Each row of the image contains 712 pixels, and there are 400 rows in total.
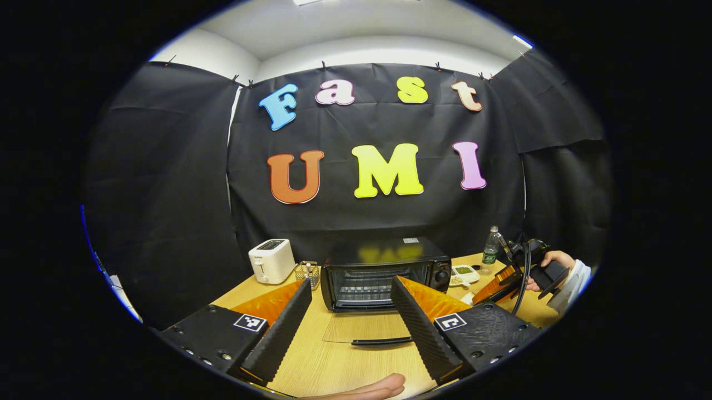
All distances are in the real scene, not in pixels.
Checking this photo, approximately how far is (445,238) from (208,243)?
46.26 inches

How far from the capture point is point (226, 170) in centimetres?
79.2

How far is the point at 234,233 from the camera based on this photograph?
799 millimetres

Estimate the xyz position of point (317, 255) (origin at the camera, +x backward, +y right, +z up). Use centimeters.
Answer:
(-83.0, -18.0, -29.2)

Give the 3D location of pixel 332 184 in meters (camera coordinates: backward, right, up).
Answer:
(-0.824, -0.098, 0.104)

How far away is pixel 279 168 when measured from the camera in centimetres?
81.9

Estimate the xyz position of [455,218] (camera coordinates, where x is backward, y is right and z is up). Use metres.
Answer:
(-0.771, 0.499, -0.080)

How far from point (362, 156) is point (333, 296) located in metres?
0.67

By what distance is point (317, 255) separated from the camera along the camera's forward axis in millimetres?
830

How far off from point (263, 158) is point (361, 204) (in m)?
0.57

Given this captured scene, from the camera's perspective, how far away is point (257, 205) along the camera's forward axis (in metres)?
0.82

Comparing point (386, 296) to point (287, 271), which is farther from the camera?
point (287, 271)

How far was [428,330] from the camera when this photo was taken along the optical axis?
6.0cm

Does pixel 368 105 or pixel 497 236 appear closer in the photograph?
pixel 497 236

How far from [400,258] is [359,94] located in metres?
0.91

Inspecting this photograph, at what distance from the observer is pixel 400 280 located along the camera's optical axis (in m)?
0.13

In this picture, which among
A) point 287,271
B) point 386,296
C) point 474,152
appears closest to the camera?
point 386,296

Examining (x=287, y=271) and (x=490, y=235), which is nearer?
(x=490, y=235)

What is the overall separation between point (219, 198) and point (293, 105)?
69.2cm

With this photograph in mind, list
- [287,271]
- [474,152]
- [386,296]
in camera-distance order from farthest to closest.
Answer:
1. [474,152]
2. [287,271]
3. [386,296]

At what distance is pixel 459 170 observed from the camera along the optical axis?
0.76m

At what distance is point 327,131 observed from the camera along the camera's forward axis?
2.659 ft

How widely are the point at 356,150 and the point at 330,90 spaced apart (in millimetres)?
456
